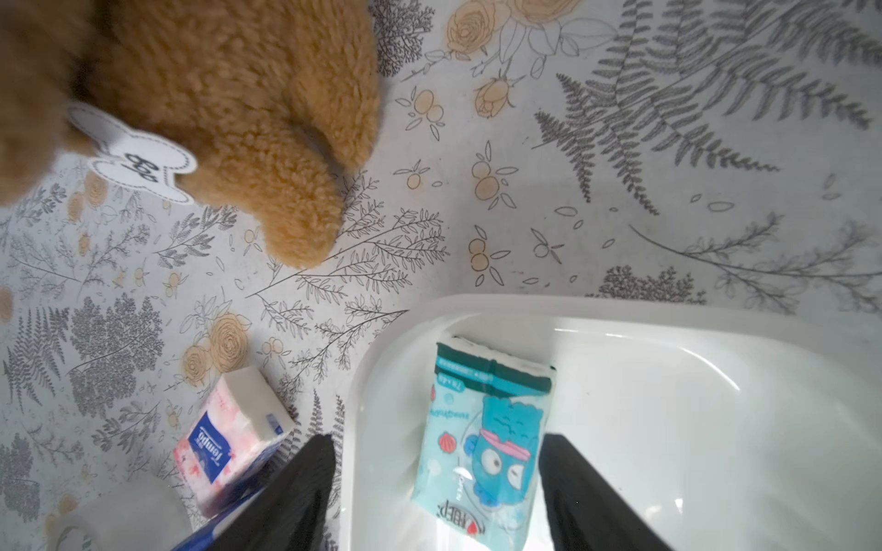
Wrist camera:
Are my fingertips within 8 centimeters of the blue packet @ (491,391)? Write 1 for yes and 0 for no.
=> 1
